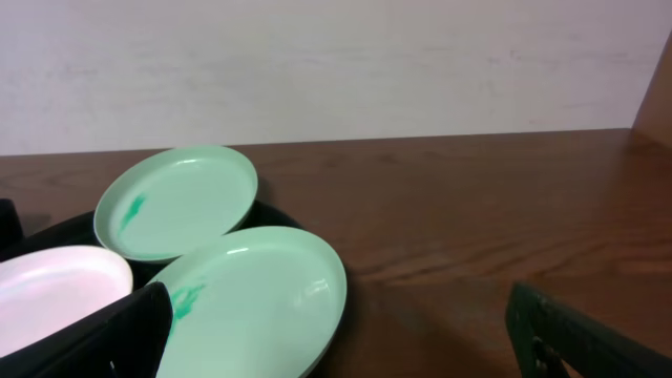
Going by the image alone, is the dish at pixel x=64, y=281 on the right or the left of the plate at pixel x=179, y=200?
left
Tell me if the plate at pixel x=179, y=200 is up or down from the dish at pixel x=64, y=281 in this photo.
up
